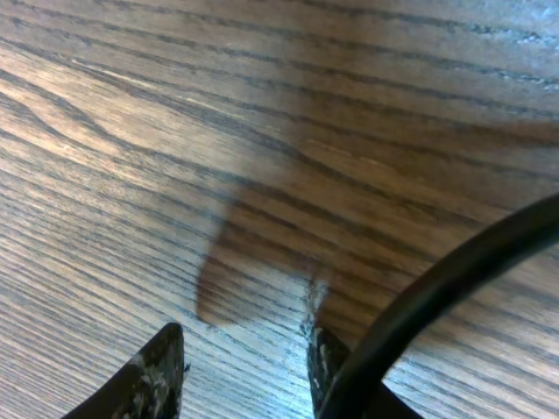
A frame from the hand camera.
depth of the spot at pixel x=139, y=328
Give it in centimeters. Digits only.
11.0

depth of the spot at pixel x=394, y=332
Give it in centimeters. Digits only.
8.3

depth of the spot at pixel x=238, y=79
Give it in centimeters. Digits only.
7.9

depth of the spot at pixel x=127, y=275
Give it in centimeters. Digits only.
10.4

